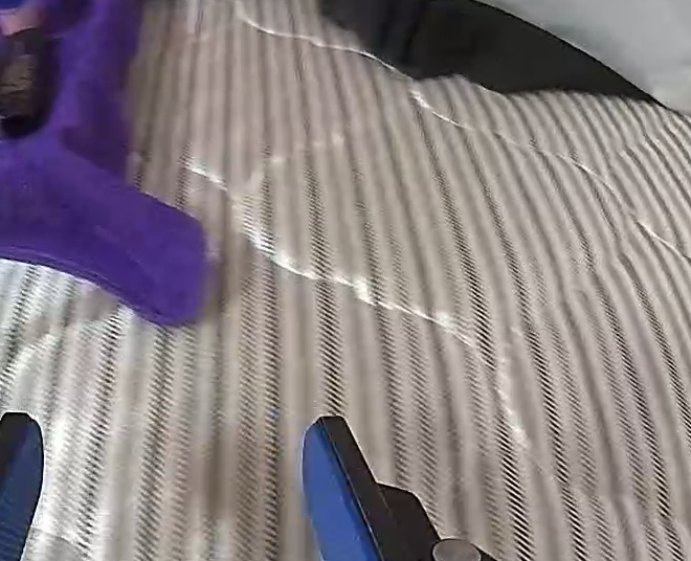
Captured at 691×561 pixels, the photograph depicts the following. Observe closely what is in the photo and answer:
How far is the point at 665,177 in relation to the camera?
0.828 feet

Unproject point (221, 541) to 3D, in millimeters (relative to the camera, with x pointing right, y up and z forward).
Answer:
(-28, -65, 149)

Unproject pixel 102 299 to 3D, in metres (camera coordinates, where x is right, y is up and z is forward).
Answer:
(-0.075, -0.006, 0.190)

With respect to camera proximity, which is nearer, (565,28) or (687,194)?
(687,194)

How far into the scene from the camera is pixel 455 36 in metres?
0.265

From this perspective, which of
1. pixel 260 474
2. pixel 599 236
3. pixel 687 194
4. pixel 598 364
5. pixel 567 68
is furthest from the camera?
pixel 567 68

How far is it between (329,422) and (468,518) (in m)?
0.066

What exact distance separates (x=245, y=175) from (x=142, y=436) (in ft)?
0.350

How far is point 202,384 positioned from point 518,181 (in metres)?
0.142

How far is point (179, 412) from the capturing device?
17.0 centimetres

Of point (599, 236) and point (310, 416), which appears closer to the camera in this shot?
point (310, 416)

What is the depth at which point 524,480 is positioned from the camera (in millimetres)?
167

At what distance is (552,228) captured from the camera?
0.742 feet

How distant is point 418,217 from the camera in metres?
0.224

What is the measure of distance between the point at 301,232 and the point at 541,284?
3.27 inches

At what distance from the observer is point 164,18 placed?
304mm

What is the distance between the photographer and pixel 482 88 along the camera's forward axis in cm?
28.2

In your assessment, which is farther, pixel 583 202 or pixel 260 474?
pixel 583 202

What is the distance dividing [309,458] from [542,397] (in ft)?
0.303

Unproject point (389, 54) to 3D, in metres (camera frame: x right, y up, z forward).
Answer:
(0.024, 0.101, 0.280)

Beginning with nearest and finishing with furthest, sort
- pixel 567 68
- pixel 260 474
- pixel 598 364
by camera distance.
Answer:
pixel 260 474 < pixel 598 364 < pixel 567 68

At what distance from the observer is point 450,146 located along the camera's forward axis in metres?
0.250
